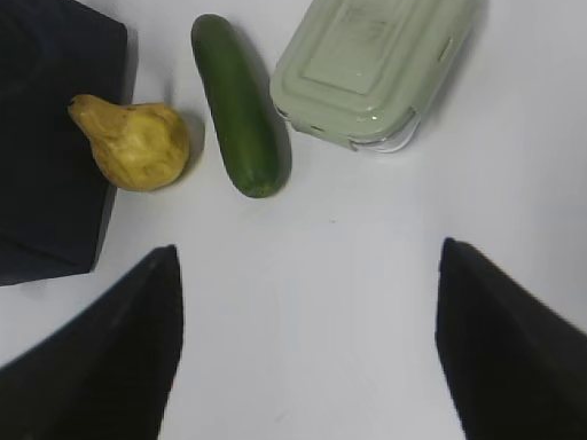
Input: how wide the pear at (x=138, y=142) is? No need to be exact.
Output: 8 centimeters
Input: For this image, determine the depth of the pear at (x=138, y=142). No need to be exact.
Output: 39 centimeters
